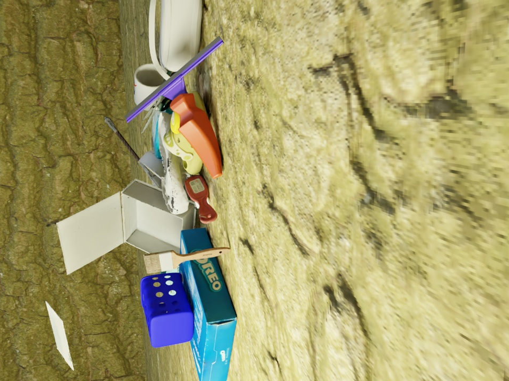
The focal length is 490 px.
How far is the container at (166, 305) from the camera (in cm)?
93.5
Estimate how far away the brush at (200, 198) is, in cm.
91.8
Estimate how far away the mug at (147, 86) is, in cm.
131.8
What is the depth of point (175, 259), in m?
0.80
